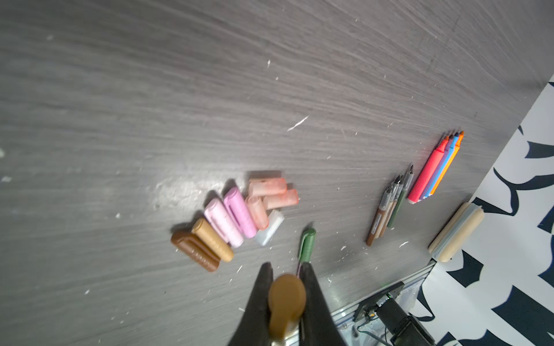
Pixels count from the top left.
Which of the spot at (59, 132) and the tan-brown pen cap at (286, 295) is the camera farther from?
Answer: Probably the spot at (59, 132).
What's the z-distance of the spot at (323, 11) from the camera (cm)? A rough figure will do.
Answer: Somewhere near 15 centimeters.
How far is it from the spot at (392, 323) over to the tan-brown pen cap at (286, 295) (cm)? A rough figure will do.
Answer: It comes to 61 centimeters.
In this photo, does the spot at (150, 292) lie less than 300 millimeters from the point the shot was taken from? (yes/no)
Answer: yes
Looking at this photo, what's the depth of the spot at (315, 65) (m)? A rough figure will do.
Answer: Looks like 0.17 meters.
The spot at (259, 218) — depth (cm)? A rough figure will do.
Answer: It's roughly 20 centimeters from the lens.
